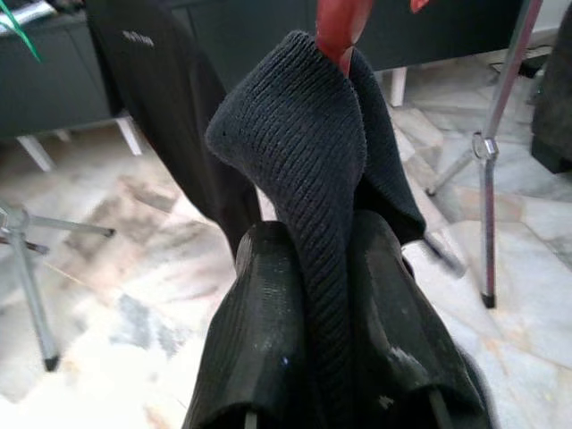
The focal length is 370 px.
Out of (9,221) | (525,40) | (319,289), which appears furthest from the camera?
(9,221)

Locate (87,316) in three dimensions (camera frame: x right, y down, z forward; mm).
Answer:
(-532, 275, 941)

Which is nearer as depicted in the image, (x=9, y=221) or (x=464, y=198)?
(x=9, y=221)

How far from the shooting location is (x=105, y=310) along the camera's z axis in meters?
0.947

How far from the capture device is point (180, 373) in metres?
0.813

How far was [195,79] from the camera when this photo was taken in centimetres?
44.2

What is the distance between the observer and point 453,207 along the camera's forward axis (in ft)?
3.469

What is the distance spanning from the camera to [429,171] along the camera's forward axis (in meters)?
1.180

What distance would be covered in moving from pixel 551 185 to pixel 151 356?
3.972 ft

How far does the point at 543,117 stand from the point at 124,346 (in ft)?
4.321

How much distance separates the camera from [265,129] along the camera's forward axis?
6.8 cm

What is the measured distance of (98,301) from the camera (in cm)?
97.0

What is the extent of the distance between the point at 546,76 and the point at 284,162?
125.9cm

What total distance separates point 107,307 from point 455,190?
1.057 m

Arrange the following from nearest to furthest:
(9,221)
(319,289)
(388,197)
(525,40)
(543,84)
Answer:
(319,289) → (388,197) → (525,40) → (9,221) → (543,84)

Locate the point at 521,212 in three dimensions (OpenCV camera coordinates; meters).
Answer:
(0.660, -0.001, 1.017)

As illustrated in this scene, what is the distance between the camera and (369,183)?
0.103 metres

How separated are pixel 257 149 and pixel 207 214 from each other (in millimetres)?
738

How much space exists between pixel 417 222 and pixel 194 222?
42.48 inches

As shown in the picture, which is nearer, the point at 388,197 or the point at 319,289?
the point at 319,289

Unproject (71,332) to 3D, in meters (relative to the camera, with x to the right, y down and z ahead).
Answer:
(-0.556, 0.308, 0.913)

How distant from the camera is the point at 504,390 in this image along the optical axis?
0.708 m

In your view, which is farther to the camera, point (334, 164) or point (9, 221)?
point (9, 221)
